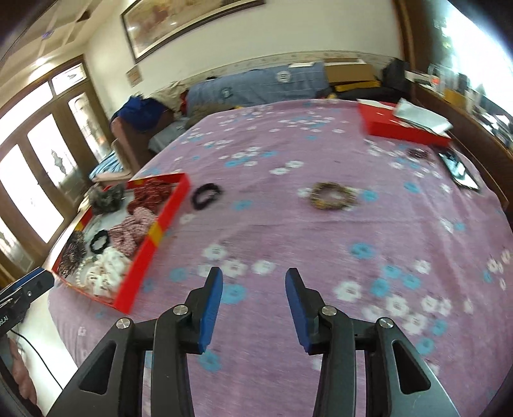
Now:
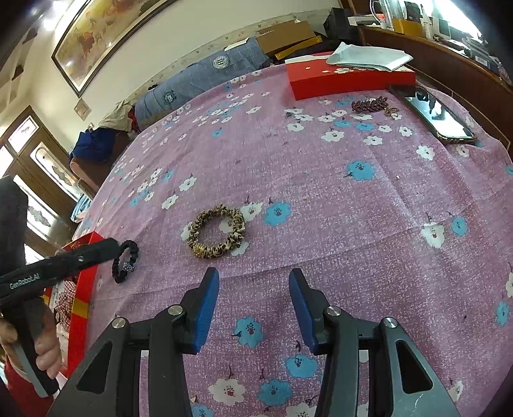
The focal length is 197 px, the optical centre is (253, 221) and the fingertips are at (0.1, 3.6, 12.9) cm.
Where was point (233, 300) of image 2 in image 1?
[348, 233]
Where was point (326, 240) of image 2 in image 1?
[396, 214]
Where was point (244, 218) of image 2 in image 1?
[353, 194]
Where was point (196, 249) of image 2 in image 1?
[319, 202]
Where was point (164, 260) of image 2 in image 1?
[284, 206]
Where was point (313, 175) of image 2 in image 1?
[387, 182]
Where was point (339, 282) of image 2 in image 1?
[405, 233]
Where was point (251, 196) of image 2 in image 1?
[353, 183]
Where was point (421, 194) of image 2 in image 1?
[442, 206]
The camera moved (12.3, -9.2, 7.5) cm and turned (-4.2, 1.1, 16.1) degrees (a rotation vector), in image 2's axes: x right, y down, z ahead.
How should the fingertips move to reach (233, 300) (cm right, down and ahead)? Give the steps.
In image 1: (348, 233)
Lens distortion: too large to triangulate
Estimated depth ≈ 13.9 cm
Right of the camera ≈ -1.5 cm
Down from the camera ≈ 5.9 cm
From the fingertips = (right, down, depth) − fingertips = (-1.5, 5.9, 13.9) − (0.1, 3.6, 12.9) = (-1.6, 2.3, 1.0) cm
Between the fingers? no
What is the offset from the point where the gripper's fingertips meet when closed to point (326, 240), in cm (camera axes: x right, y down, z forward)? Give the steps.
In image 1: (396, 214)
Lens distortion: too large to triangulate
Estimated depth ≈ 13.7 cm
Right of the camera ≈ 5.3 cm
Down from the camera ≈ 1.4 cm
From the fingertips = (right, down, depth) − fingertips = (5.3, 1.4, 13.7) − (0.1, 3.6, 12.9) = (5.2, -2.2, 0.8) cm
Between the fingers? no
